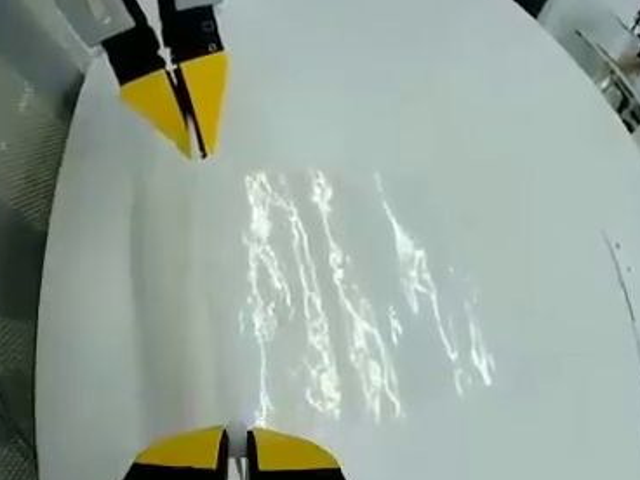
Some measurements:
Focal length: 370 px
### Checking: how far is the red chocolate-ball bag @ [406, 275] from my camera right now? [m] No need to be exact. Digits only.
not visible

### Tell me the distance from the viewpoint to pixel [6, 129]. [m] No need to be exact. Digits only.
0.18

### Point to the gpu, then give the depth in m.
no gpu in view

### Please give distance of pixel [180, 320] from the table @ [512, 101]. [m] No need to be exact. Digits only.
0.49

